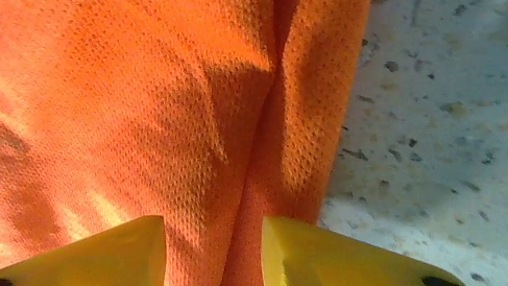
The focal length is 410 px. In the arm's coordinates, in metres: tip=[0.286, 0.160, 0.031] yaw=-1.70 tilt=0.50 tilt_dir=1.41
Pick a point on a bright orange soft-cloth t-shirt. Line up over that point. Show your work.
Bright orange soft-cloth t-shirt: pixel (118, 15)
Spot straight below the gripper: (231, 210)
Gap right in the picture ≈ -0.029 m
Gap up in the picture ≈ 0.046 m
Picture right, in the arm's axes = (cos(yaw), sin(yaw)) = (cos(-1.70), sin(-1.70)) = (-0.129, -0.992)
Picture up, in the arm's axes = (-sin(yaw), cos(yaw)) = (0.992, -0.129)
Move = gap right × picture right + gap up × picture up = -0.029 × (-0.129, -0.992) + 0.046 × (0.992, -0.129) = (0.049, 0.023) m
Target = tip + move = (0.286, 0.160) + (0.049, 0.023) = (0.335, 0.183) m
Distance to move = √(0.049² + 0.023²) = 0.054 m
Lined up before the move (within 0.02 m)? 0.054 ≥ 0.02, so no
